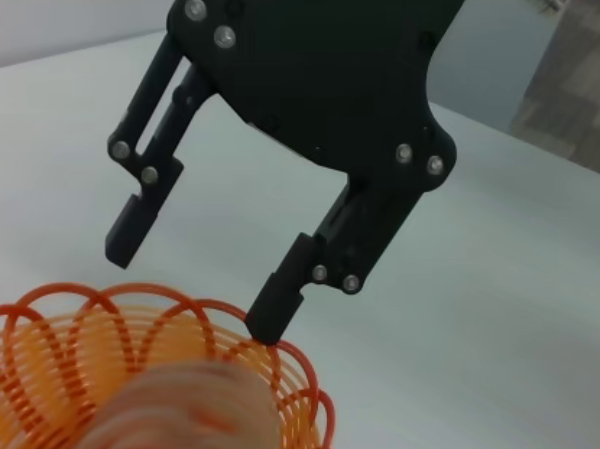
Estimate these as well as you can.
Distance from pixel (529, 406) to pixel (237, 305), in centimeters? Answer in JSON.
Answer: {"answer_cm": 15.3}
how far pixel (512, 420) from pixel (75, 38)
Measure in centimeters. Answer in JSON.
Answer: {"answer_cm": 43.1}
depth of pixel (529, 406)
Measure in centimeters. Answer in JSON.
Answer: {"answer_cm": 43.9}
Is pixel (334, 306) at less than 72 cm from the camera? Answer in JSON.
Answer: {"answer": true}
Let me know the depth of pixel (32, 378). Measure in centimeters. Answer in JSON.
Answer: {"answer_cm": 30.5}
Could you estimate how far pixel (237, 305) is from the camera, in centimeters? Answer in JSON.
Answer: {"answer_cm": 43.6}
